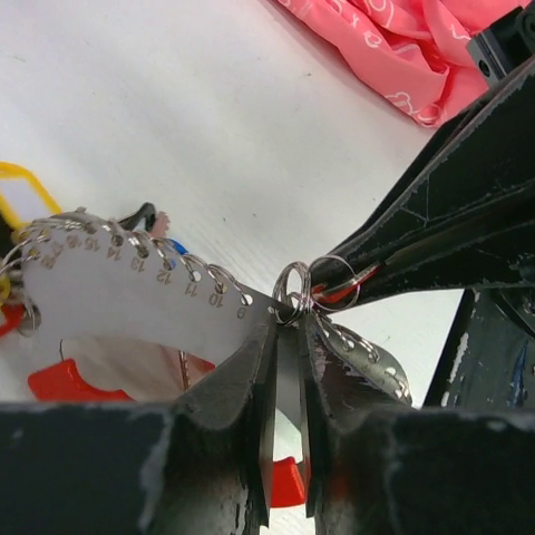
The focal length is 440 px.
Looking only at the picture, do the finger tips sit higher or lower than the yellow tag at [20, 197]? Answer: lower
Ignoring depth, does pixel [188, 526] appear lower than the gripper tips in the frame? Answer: yes
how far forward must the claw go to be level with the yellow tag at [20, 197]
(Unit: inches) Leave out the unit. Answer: 2.2
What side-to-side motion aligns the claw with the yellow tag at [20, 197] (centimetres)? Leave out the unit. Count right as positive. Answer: -10.9
